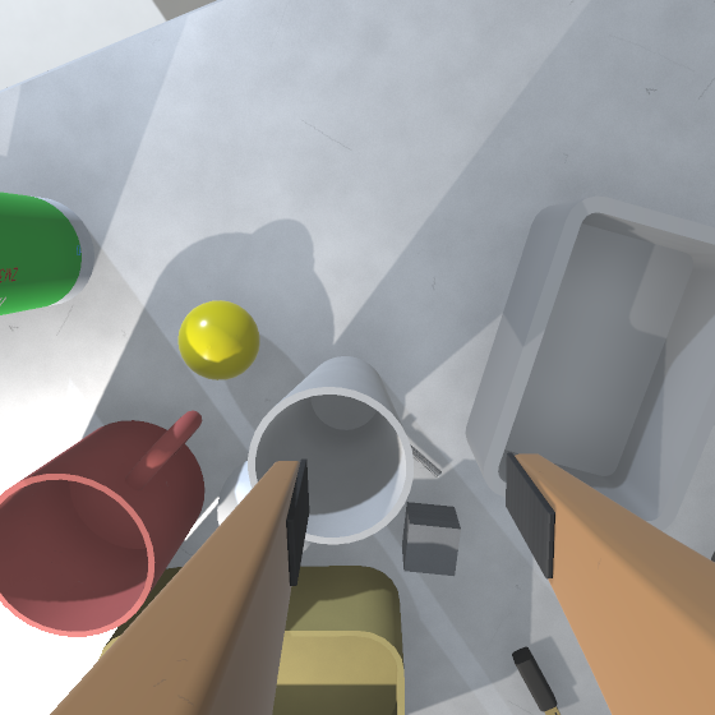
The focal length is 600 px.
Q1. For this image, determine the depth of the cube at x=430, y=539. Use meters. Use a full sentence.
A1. The camera sees the cube at x=430, y=539 at a depth of 0.331 m.

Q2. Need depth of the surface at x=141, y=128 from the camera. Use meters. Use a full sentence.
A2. The z-distance from the camera to the surface at x=141, y=128 is 0.322 m.

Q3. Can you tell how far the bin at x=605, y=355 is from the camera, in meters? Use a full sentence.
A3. The z-distance from the camera to the bin at x=605, y=355 is 0.334 m.

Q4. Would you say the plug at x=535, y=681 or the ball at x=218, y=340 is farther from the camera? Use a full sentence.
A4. In terms of distance to the camera, between the plug at x=535, y=681 and the ball at x=218, y=340 the larger belongs to the plug.

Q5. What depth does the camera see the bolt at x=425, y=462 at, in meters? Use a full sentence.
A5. The z-distance from the camera to the bolt at x=425, y=462 is 0.346 m.

